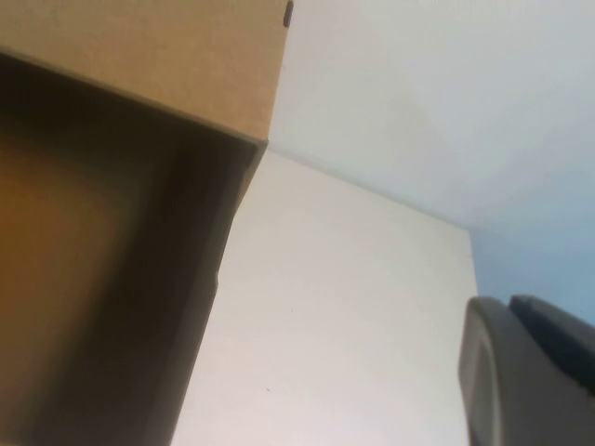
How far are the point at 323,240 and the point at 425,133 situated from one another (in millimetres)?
194

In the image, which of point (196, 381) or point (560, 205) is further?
point (560, 205)

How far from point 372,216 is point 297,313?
0.739ft

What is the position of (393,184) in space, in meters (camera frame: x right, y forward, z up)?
(0.150, 0.812, 0.065)

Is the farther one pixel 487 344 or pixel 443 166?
pixel 443 166

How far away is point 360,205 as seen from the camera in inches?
31.52

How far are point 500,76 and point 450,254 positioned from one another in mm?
258

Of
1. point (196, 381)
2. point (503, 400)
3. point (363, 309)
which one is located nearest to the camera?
point (503, 400)

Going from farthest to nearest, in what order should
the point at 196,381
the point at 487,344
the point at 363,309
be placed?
1. the point at 363,309
2. the point at 196,381
3. the point at 487,344

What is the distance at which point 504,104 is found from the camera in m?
0.688

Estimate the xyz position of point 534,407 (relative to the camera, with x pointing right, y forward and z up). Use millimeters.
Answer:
(31, 73, -23)

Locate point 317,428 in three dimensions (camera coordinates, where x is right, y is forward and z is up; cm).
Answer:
(2.7, 54.9, -19.4)

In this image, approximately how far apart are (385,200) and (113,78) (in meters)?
0.544

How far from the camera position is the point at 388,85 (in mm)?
694

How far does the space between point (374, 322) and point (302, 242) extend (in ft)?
0.442

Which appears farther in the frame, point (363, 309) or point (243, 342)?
point (363, 309)

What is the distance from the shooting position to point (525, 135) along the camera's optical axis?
71.7cm

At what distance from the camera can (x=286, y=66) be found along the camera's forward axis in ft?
2.284

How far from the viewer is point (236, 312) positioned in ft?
1.982

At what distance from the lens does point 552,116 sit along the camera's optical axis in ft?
2.263

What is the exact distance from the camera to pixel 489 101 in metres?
0.689

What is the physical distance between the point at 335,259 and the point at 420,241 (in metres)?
0.157

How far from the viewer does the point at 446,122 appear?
72.0 centimetres
